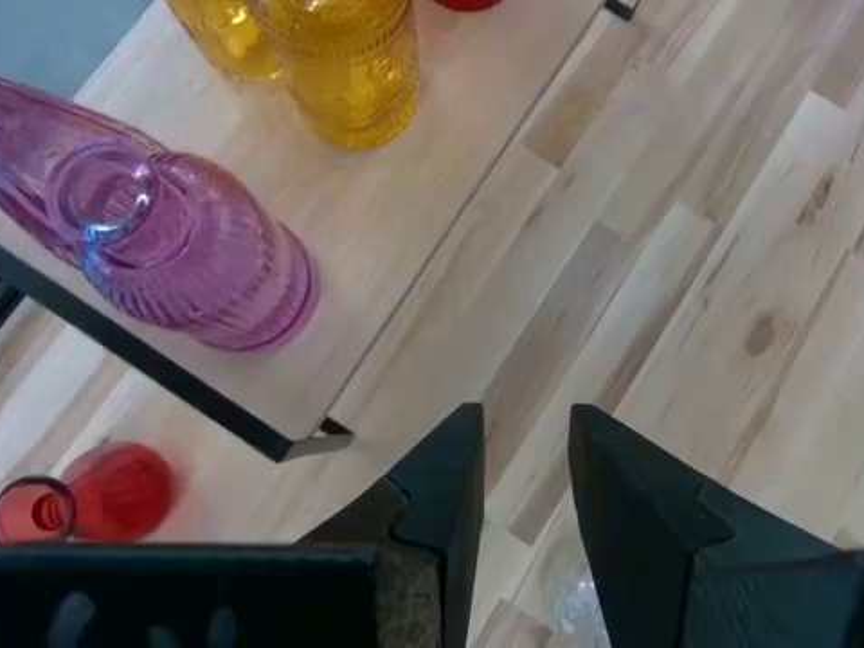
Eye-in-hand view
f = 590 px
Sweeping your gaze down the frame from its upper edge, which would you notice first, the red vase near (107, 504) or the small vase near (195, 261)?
The small vase

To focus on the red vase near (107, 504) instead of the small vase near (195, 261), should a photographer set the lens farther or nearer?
Farther

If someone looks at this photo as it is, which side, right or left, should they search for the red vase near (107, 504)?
Left

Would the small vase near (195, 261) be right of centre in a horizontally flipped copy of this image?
Yes

